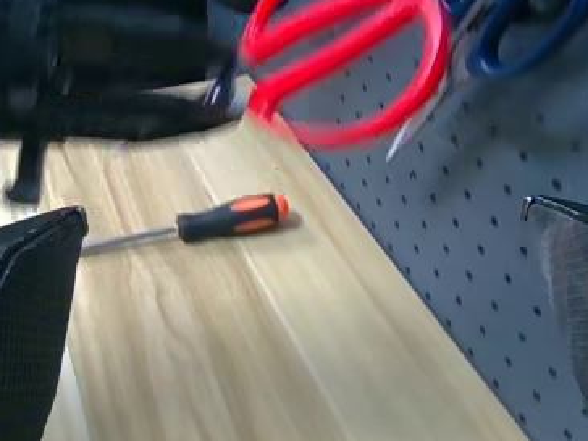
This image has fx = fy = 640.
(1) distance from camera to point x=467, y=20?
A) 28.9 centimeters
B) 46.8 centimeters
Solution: A) 28.9 centimeters
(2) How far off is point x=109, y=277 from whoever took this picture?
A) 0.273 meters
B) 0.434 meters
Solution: B) 0.434 meters
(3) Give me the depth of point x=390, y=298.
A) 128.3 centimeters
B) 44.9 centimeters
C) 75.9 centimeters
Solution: B) 44.9 centimeters
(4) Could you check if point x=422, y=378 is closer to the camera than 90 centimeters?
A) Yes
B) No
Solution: A) Yes
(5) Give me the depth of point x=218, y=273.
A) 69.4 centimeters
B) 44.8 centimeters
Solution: B) 44.8 centimeters
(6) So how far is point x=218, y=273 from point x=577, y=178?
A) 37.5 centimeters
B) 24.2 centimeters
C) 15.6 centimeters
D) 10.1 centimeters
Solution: B) 24.2 centimeters
